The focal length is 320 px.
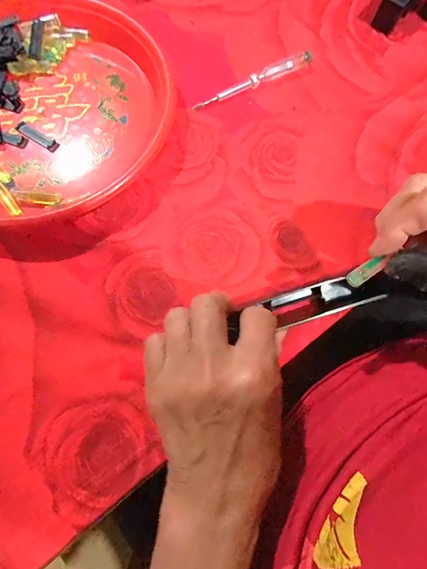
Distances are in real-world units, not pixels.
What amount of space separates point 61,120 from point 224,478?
1.076ft

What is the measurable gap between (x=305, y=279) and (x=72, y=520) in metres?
0.24

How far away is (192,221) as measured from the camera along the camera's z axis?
0.28 m

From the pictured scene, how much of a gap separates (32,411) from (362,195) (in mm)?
325

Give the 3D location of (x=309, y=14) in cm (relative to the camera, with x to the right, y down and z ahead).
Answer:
(10.7, -30.1, 36.0)

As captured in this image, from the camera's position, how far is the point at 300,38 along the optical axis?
1.146 feet

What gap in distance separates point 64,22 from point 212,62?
0.15 m

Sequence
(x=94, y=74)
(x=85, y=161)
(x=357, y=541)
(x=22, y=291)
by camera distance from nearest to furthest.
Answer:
(x=357, y=541) → (x=22, y=291) → (x=85, y=161) → (x=94, y=74)

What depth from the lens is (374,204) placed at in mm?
290

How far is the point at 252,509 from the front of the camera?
17.3 cm

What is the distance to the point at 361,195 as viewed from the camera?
29.6 centimetres

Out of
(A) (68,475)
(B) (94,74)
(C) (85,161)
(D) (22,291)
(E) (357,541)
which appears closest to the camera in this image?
(E) (357,541)

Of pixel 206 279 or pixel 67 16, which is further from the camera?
pixel 67 16

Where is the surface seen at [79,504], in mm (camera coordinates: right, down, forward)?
(-90, 147, 217)

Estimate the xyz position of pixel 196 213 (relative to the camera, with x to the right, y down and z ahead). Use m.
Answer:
(-0.015, -0.063, 0.286)

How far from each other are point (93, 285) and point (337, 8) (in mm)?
396

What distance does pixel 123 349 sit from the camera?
25.1 cm

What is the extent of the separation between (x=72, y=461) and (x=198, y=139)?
286 mm

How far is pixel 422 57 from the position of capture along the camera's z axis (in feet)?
1.15

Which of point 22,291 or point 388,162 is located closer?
point 22,291

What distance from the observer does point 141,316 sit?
10.17 inches

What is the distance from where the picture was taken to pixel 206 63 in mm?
337

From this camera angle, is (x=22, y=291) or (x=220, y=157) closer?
(x=22, y=291)
